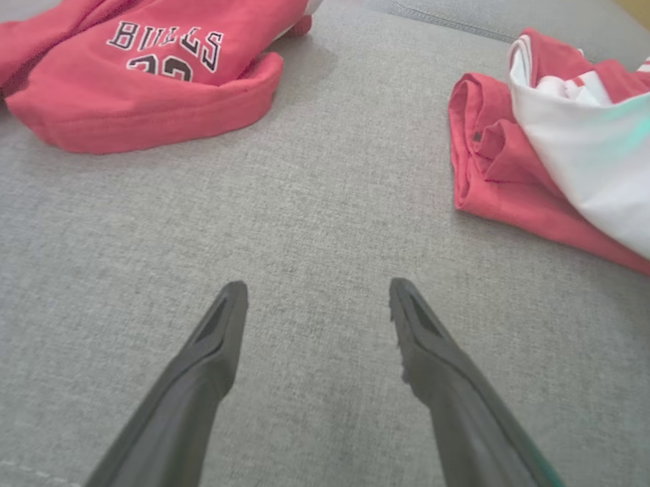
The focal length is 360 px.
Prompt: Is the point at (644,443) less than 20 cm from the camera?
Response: Yep.

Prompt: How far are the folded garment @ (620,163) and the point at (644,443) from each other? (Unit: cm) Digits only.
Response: 11.4

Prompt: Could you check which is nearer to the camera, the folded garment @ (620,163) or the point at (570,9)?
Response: folded garment @ (620,163)

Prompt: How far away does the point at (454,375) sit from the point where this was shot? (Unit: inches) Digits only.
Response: 2.8

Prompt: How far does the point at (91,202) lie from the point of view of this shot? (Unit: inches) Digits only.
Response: 6.2

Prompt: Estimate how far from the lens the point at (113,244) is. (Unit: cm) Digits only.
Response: 14.7

